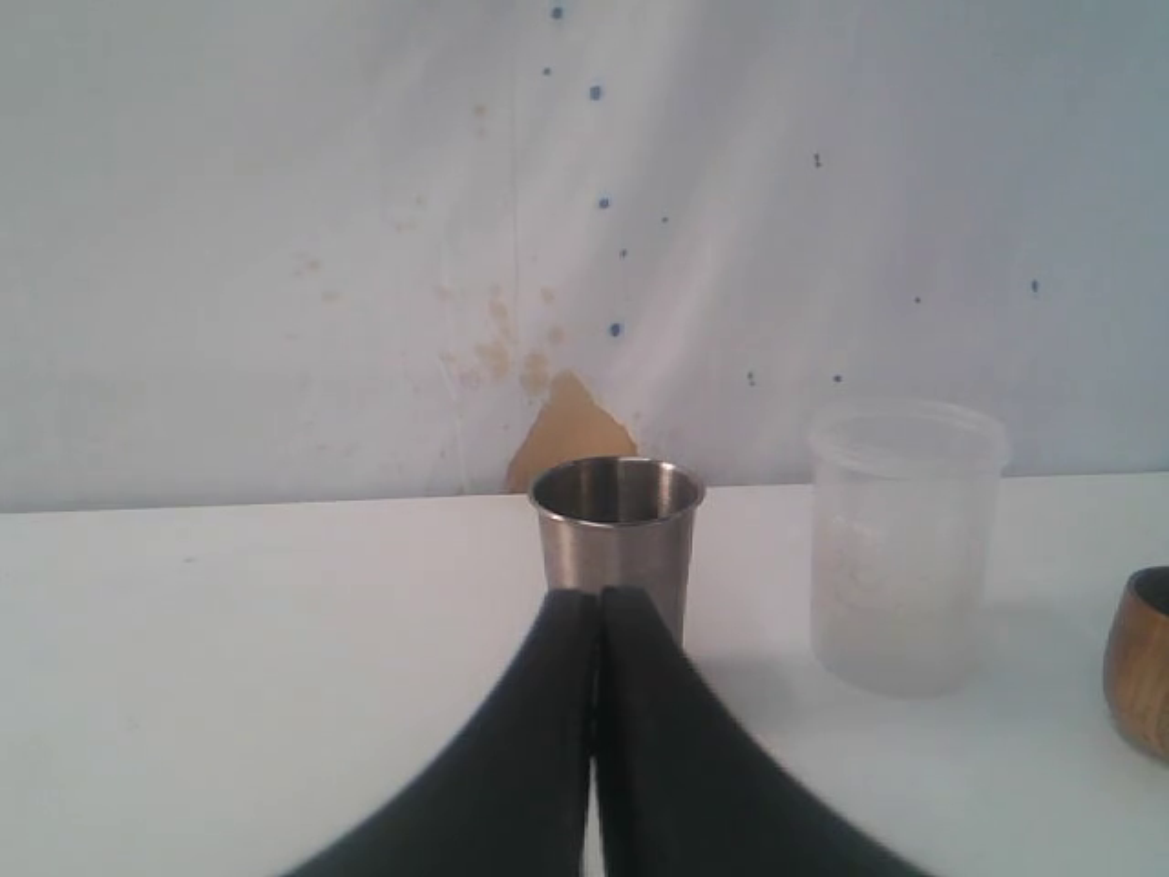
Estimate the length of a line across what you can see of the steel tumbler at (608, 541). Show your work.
Physical size ≈ 7.1 cm
Edges: (541, 531), (689, 554)
Apparent size = √((689 − 541)² + (554 − 531)²) = 150 px
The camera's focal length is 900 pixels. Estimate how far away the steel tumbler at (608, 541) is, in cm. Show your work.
Depth = focal length × physical size / apparent size = 900 × 7.1 / 150 = 42.6 cm
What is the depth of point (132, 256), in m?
0.681
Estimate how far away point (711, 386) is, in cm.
72.6
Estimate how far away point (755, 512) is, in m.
0.699
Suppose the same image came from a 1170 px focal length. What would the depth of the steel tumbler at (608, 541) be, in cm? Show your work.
Depth = focal length × physical size / apparent size = 1170 × 7.1 / 150 = 55.4 cm
